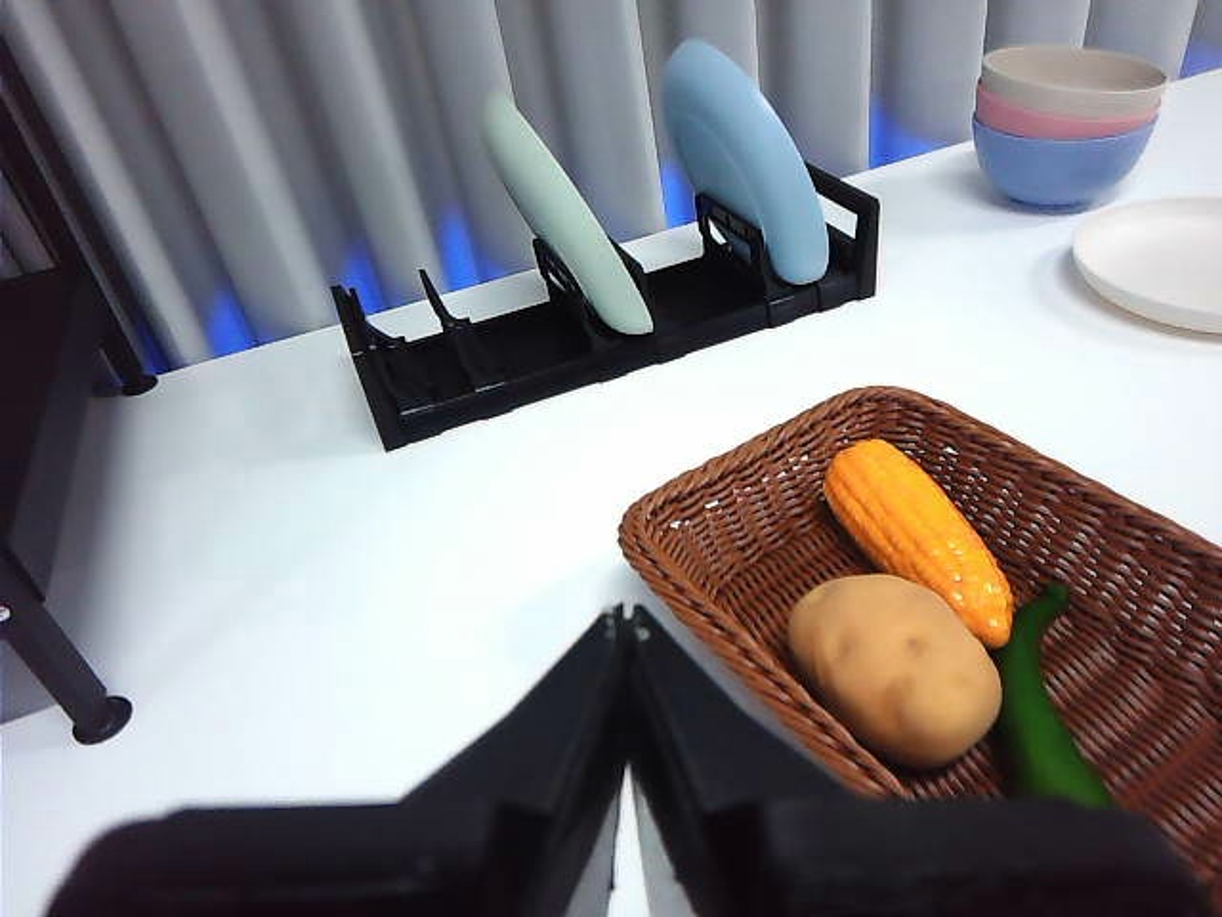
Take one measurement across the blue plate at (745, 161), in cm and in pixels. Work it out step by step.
True span ≈ 19.3 cm
Opposite edges: (670, 56), (822, 276)
Span in the image = √((822 - 670)² + (276 - 56)²) = 267 px
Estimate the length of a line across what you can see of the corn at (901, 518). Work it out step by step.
True span ≈ 11.9 cm
Opposite edges: (837, 455), (1009, 626)
Span in the image = √((1009 - 837)² + (626 - 455)²) = 243 px
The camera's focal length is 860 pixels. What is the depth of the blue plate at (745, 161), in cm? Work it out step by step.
Depth = focal length · true span / span in the image = 860 · 19.3 / 267 = 62.2 cm
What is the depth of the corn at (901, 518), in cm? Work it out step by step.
Depth = focal length · true span / span in the image = 860 · 11.9 / 243 = 42.1 cm
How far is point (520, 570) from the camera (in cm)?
50.1
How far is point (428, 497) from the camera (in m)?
0.56
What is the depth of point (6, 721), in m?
0.46
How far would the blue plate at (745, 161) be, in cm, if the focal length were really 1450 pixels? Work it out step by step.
Depth = focal length · true span / span in the image = 1450 · 19.3 / 267 = 104.8 cm
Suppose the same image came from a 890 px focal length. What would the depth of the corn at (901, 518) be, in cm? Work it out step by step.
Depth = focal length · true span / span in the image = 890 · 11.9 / 243 = 43.6 cm
